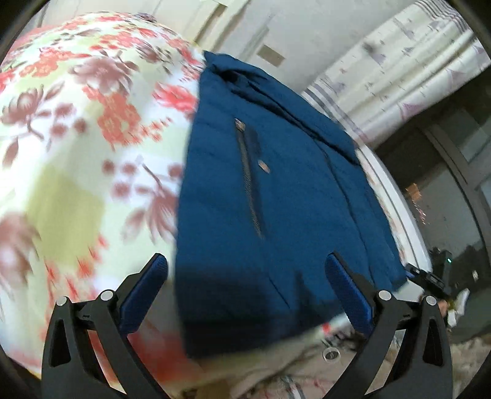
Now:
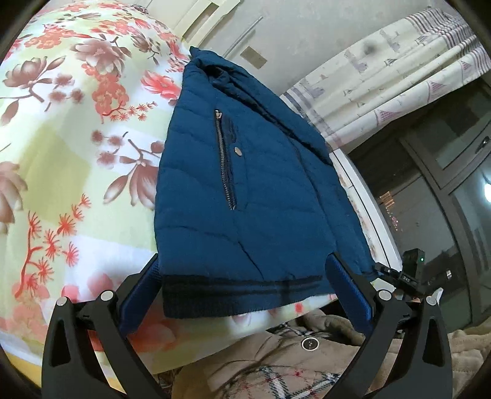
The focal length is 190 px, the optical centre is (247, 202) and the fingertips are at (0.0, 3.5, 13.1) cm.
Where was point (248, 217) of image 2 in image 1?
[276, 242]
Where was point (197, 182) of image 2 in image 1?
[220, 208]
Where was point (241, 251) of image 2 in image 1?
[268, 284]
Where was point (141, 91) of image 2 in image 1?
[153, 107]
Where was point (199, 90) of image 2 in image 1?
[217, 100]
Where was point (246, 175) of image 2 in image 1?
[273, 193]
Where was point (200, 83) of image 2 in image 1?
[218, 92]
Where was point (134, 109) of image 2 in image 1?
[148, 128]
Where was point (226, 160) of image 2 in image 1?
[251, 179]
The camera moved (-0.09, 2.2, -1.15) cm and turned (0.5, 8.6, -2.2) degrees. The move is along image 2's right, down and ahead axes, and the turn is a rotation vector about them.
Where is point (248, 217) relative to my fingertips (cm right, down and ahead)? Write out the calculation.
In image 1: (276, 242)
Lens distortion: small
Without the rotation = (276, 242) rotated by (-0.5, -8.6, 2.2) degrees = (246, 244)
Shift in y = 244 - 217 = 27 px
Pixels from centre = 244 - 202 = 42 px
Depth = (focal length * move down - pixels from centre * move ahead) / shift = (190 * 2.2 - 42 * (-1.15)) / 27 = (418 - (-48.3)) / 27 = 466.3 / 27 = 17.3 cm
Right of the camera = (x - centre x) * depth / focal length = (248 - 247) * 17.3 / 190 = 0.1 cm
Down from the camera = (y - centre y) * depth / focal length = (217 - 202) * 17.3 / 190 = 1.4 cm
From the fingertips = (right, down, depth) - fingertips = (0.1, 1.4, 17.3) - (0.0, 3.5, 13.1) = (0.1, -2.1, 4.2) cm
Would the fingertips close on that exact spot? no
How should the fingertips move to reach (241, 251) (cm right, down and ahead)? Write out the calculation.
In image 1: (268, 284)
Lens distortion: too large to triangulate
Depth ~ 13.7 cm
Right of the camera = (x - centre x) * depth / focal length = (241 - 247) * 13.7 / 190 = -0.4 cm
Down from the camera = (y - centre y) * depth / focal length = (251 - 202) * 13.7 / 190 = 3.5 cm
From the fingertips = (right, down, depth) - fingertips = (-0.4, 3.5, 13.7) - (0.0, 3.5, 13.1) = (-0.4, 0.0, 0.6) cm
Would the fingertips close on that exact spot? maybe
